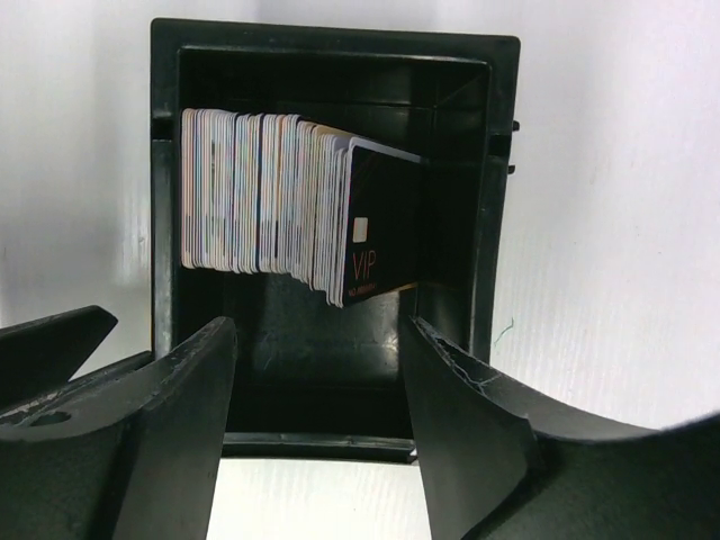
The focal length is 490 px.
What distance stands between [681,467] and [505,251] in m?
0.216

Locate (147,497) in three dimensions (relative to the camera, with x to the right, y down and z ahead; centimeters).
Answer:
(-3.3, 3.6, 7.3)

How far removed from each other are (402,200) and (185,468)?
0.131 metres

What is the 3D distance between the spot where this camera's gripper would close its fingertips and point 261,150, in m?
0.060

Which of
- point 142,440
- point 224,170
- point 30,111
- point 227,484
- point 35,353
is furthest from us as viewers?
point 227,484

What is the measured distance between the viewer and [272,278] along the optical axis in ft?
0.784

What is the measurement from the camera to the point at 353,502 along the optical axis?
26.6 centimetres

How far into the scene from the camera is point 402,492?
0.878ft

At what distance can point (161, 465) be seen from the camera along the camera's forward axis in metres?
0.079

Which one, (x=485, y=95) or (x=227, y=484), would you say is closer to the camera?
(x=485, y=95)

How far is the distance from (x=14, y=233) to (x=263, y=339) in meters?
0.134

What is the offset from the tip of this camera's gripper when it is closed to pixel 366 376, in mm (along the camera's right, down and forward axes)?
(16, 37, 102)

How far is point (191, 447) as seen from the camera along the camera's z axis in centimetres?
9.7

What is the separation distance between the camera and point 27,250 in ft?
0.749

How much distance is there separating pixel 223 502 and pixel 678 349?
0.257m

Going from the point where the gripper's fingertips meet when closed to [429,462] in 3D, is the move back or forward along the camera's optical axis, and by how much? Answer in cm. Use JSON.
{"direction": "back", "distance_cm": 3.4}

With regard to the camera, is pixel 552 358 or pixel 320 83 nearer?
pixel 320 83

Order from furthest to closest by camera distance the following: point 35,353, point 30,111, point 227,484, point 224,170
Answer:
point 227,484
point 30,111
point 35,353
point 224,170

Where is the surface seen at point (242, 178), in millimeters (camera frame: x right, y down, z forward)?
(-39, -30, 159)

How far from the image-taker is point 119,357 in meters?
0.241

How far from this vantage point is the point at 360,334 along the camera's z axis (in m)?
0.248

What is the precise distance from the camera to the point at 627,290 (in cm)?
26.0

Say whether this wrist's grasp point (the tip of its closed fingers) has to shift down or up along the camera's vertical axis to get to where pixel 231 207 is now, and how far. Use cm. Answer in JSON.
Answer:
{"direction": "up", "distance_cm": 3.8}

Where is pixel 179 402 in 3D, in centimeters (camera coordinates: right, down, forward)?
(-3.4, 2.5, 8.9)

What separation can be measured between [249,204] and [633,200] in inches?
7.72

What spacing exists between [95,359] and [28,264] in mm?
58

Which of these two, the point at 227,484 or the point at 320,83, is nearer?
the point at 320,83
